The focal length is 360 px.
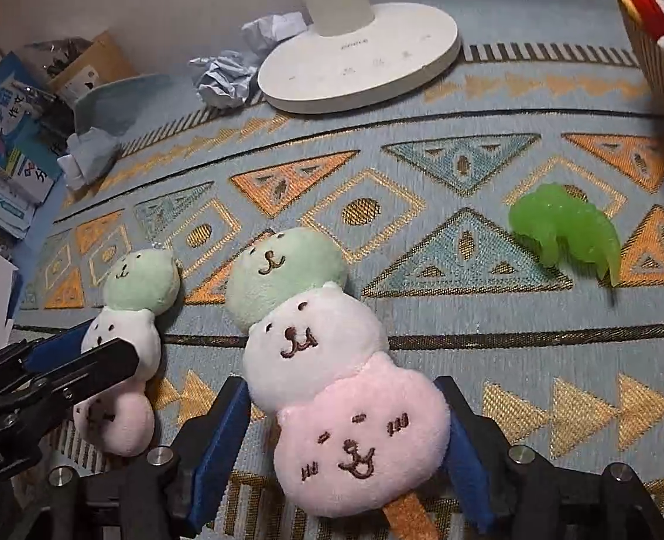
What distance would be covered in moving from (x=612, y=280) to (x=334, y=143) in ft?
0.54

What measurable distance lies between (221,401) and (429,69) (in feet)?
0.70

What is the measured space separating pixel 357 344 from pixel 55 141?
0.57 metres

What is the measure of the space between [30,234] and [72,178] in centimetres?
16.7

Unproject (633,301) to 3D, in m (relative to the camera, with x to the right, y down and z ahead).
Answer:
(0.121, 0.010, 0.108)

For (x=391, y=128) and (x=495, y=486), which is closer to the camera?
(x=495, y=486)

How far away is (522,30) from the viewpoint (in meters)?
0.21

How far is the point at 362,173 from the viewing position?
18.7 centimetres

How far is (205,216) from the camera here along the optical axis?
218mm

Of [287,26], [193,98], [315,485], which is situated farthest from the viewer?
[193,98]

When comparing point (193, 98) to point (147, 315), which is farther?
point (193, 98)

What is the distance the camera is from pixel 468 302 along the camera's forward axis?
0.14m

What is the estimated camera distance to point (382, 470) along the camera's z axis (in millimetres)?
84

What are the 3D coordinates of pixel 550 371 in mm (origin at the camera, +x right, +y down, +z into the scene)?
(79, 36, 110)

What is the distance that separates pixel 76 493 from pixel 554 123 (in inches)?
9.80

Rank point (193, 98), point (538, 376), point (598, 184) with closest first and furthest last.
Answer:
point (538, 376) → point (598, 184) → point (193, 98)

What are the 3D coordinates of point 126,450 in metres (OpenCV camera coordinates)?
(-0.101, 0.086, 0.139)

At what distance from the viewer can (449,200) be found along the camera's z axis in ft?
0.53

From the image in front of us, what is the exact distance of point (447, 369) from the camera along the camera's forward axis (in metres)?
0.13

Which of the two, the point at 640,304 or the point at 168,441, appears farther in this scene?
the point at 168,441

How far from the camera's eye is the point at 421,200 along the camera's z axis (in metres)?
0.17

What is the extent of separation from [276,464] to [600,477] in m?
0.09

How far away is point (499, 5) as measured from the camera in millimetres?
238
